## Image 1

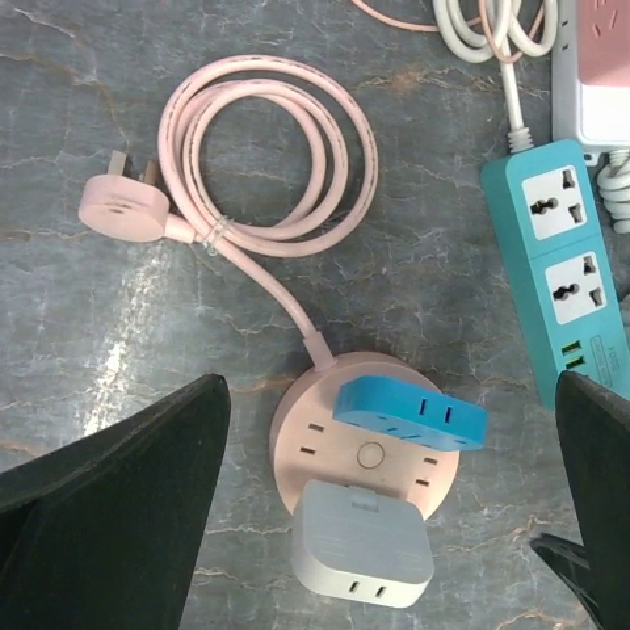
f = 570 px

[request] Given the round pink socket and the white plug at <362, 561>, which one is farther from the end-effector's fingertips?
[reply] The round pink socket.
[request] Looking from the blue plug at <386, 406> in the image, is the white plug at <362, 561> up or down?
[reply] Down.
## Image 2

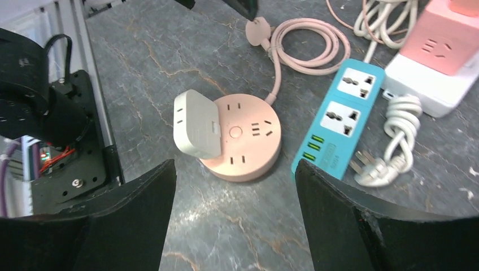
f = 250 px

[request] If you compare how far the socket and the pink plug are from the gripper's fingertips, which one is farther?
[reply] The pink plug.
